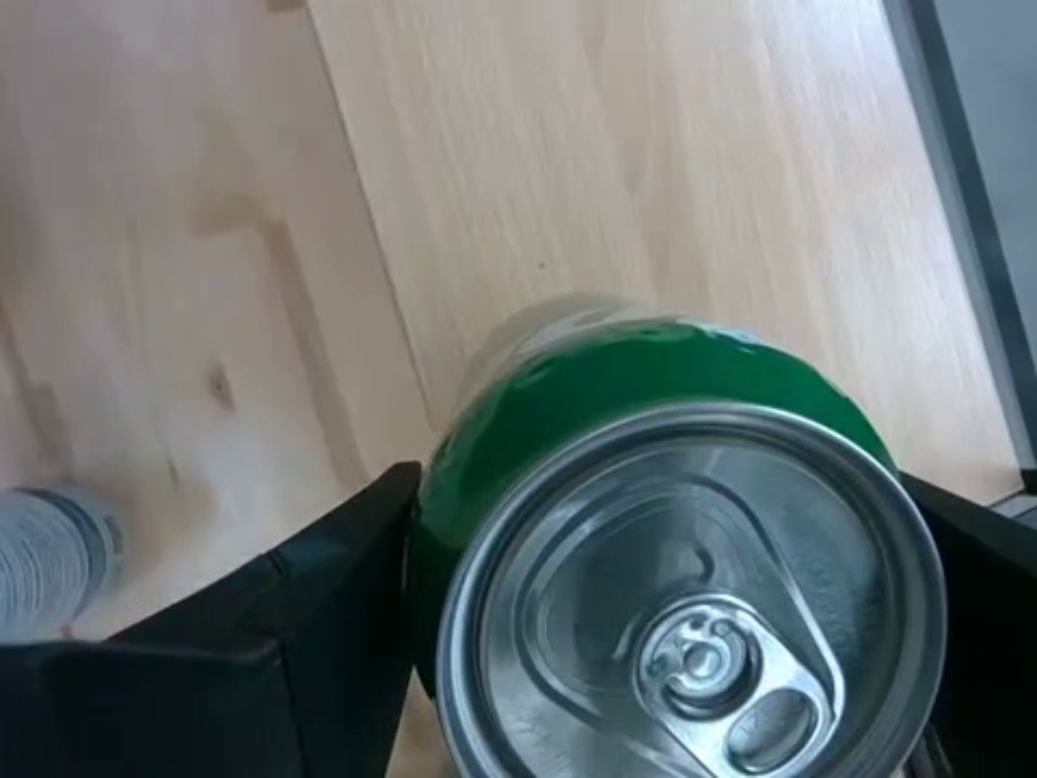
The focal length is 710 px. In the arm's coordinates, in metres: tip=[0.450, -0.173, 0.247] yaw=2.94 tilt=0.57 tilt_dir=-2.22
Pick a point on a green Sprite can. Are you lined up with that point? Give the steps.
Green Sprite can: at (685, 606)
Going straight down, the gripper lands at: (670, 500)
Error right in the picture ≈ -0.013 m (measured in the arm's xy plane; from this camera angle, the point appears right of the landing spot)
Error up in the picture ≈ -0.010 m
Picture right, in the arm's axes = (cos(yaw), sin(yaw)) = (cos(2.94), sin(2.94)) = (-0.980, 0.200)
Picture up, in the arm's axes = (-sin(yaw), cos(yaw)) = (-0.200, -0.980)
Move = error right × picture right + error up × picture up = -0.013 × (-0.980, 0.200) + (-0.010) × (-0.200, -0.980) = (0.015, 0.007) m
Goal = tip + move = (0.450, -0.173) + (0.015, 0.007) = (0.465, -0.166) m
Distance to move = √(0.015² + 0.007²) = 0.017 m
Lined up (within 0.02 m)? 0.017 < 0.02, so yes
